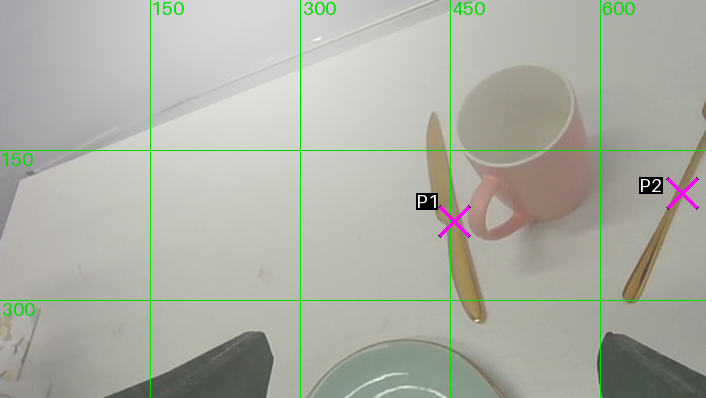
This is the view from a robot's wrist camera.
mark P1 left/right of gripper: Right.
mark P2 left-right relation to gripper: Right.
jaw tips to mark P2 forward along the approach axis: 8.5 inches.
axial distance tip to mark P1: 9.9 inches.
